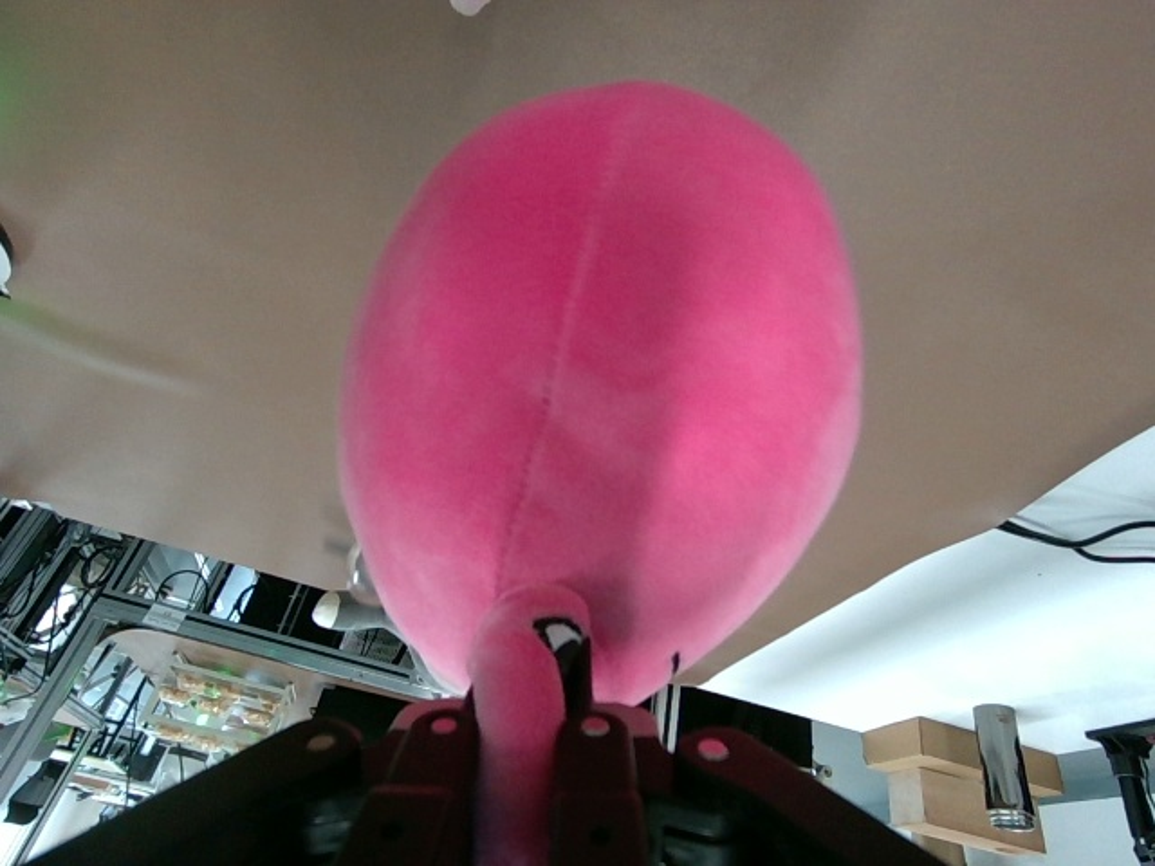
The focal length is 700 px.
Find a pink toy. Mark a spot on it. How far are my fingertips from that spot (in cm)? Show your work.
Where the fingertips would meet: at (538, 705), depth ≈ 16.4 cm
Pink toy: at (600, 423), depth ≈ 14.9 cm
Forward = object depth − fingertip depth = 14.9 − 16.4 = -1.5 cm
Right of the fingertips ≈ 1.4 cm
Down from the fingertips ≈ -6.6 cm
Total distance = √(forward² + right² + down²) = √((-1.5)² + 1.4² + (-6.6)²) = 6.9 cm
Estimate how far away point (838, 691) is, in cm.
123.5
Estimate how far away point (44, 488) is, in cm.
103.4
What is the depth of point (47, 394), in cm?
79.7
